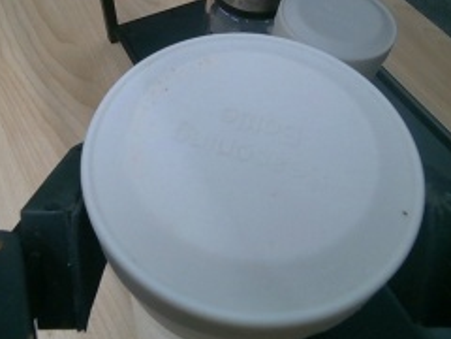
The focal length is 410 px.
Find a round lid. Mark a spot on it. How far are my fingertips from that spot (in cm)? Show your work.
Where the fingertips would meet: at (227, 158), depth ≈ 11.2 cm
Round lid: at (252, 166), depth ≈ 7.3 cm
Forward = object depth - fingertip depth = 7.3 - 11.2 = -3.9 cm
Right of the fingertips ≈ 0.1 cm
Down from the fingertips ≈ -0.1 cm
Distance = √(forward² + right² + down²) = √((-3.9)² + 0.1² + (-0.1)²) = 3.9 cm
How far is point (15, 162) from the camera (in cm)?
31.6
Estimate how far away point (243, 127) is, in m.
0.08
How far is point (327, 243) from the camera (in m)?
0.07
